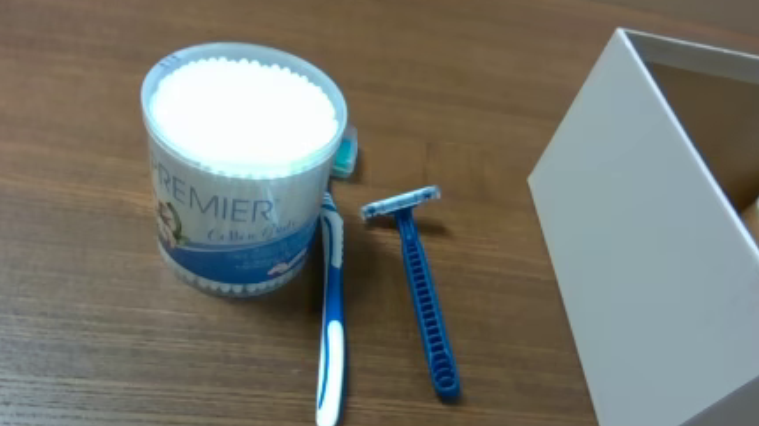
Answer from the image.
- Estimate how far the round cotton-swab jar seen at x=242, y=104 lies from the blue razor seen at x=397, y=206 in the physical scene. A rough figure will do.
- 107 mm.
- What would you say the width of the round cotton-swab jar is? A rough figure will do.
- 67 mm.
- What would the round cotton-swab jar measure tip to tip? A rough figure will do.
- 107 mm.
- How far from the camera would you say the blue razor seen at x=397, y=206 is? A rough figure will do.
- 297 mm.
